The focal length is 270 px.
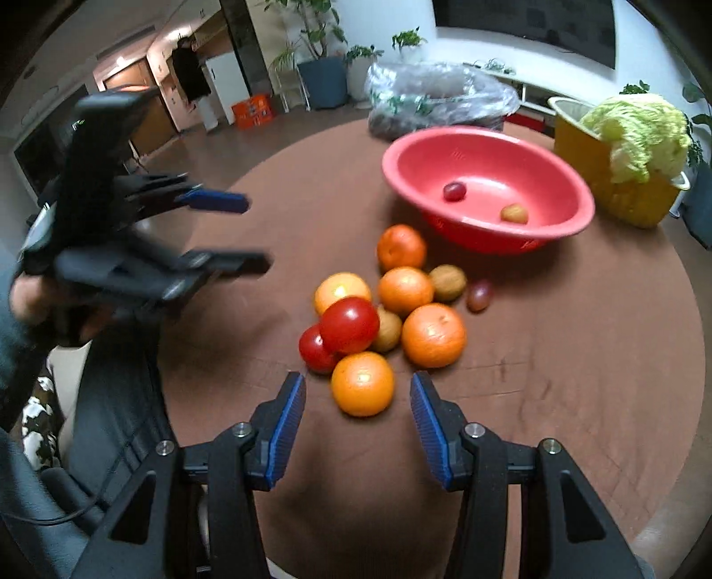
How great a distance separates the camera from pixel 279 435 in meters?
0.08

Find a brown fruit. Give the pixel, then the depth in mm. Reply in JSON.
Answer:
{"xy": [513, 214], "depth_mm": 203}

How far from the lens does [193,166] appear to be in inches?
76.78

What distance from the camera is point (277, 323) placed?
0.20m

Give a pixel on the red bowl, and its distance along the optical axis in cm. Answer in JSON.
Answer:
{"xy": [569, 187], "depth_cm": 17.9}

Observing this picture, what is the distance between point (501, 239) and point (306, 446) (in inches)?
7.32

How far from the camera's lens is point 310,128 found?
178.9cm

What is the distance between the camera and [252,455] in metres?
0.07

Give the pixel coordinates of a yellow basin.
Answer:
[623,191]

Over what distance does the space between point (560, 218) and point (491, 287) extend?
109 millimetres

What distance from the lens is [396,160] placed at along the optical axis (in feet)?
0.71

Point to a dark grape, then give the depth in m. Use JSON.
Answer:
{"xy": [453, 191], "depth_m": 0.244}

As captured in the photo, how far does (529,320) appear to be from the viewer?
169 mm

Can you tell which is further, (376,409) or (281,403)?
(376,409)

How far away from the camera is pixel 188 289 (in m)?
0.12

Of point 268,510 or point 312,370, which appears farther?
point 312,370

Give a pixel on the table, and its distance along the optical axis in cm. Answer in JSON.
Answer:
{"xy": [556, 356], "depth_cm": 15.0}

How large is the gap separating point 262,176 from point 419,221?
26.5 centimetres

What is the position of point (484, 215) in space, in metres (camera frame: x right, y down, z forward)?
(0.126, -0.092, 0.236)

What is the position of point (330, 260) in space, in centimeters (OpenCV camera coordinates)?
(-2.3, -4.1, 23.3)

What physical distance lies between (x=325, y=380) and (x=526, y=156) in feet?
0.98

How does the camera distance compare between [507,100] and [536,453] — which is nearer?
[536,453]
